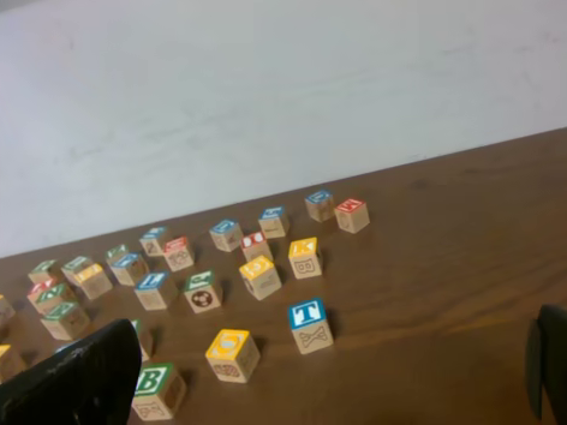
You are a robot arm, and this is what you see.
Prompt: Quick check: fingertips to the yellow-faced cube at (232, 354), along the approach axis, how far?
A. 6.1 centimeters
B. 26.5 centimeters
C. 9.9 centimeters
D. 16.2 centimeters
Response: D. 16.2 centimeters

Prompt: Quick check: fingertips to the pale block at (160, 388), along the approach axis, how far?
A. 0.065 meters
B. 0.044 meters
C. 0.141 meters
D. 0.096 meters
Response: C. 0.141 meters

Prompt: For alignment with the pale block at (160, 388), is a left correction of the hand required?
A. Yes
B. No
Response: A. Yes

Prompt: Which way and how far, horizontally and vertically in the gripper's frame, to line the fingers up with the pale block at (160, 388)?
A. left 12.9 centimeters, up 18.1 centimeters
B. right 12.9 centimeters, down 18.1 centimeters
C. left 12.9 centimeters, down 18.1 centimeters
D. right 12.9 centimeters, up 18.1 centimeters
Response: C. left 12.9 centimeters, down 18.1 centimeters

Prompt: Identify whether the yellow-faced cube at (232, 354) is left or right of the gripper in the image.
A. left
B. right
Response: A. left

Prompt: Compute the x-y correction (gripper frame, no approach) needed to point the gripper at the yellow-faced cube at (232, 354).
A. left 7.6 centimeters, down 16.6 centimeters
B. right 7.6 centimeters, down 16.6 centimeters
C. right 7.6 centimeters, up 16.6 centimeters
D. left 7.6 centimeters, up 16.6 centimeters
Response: A. left 7.6 centimeters, down 16.6 centimeters

